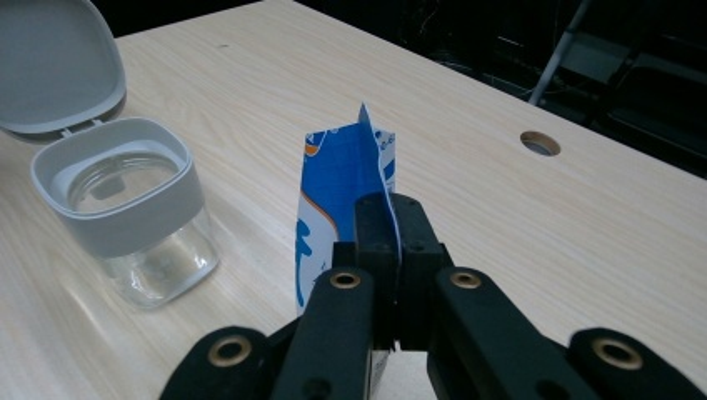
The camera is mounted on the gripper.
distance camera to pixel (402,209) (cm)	10.3
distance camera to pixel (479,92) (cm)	51.5
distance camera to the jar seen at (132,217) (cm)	19.1
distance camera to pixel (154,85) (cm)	44.1
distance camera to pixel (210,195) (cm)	32.9
